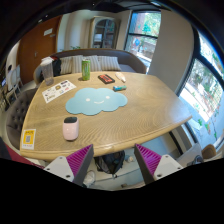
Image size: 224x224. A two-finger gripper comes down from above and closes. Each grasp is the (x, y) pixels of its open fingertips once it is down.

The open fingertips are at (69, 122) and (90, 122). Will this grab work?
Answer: No

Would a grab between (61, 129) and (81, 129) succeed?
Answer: Yes

